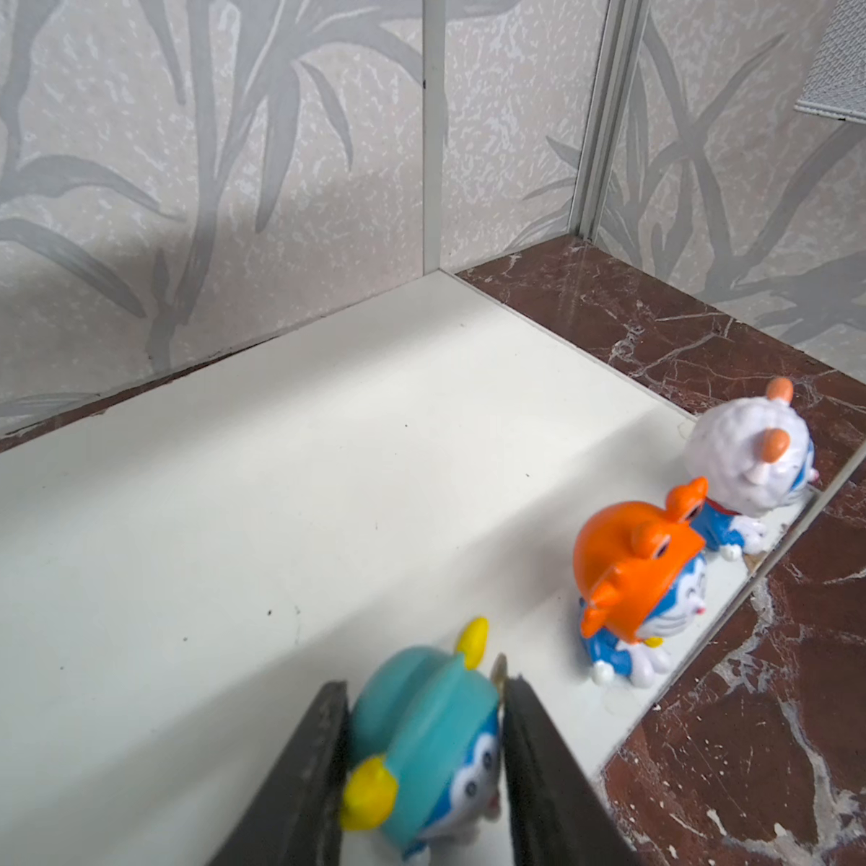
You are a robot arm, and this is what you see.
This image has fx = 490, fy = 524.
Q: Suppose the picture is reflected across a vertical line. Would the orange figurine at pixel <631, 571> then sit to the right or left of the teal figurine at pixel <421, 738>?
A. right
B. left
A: B
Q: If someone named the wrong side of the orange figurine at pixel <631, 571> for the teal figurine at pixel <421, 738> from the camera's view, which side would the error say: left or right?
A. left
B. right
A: B
